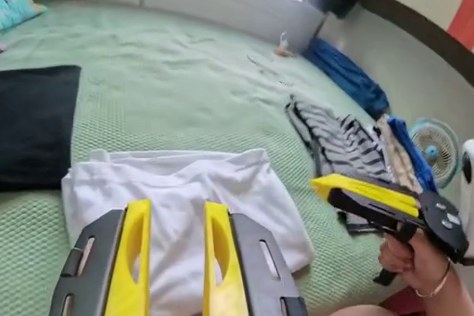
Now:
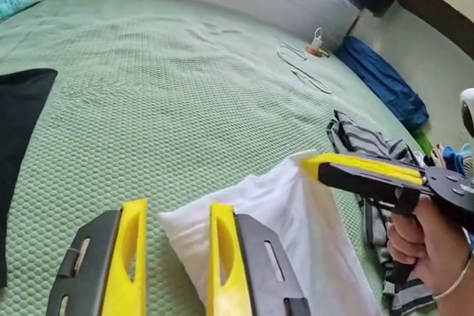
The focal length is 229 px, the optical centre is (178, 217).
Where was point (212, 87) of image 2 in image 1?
[195, 81]
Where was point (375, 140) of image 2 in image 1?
[328, 117]
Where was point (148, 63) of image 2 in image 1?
[147, 64]
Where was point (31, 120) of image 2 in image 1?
[72, 97]
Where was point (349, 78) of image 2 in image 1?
[313, 74]
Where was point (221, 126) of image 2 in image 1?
[204, 105]
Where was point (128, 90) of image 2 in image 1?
[137, 82]
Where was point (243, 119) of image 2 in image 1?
[219, 101]
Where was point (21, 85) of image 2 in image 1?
[56, 76]
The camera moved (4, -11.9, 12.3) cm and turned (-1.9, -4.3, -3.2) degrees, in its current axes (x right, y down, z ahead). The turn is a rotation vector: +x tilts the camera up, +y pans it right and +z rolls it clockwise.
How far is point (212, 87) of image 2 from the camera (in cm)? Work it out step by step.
Same point in image 1: (195, 81)
Lens distortion: too large to triangulate
Depth by eye ≈ 40.0 cm
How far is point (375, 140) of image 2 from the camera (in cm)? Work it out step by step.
Same point in image 1: (328, 117)
Lens distortion: too large to triangulate
Depth by eye ≈ 39.6 cm
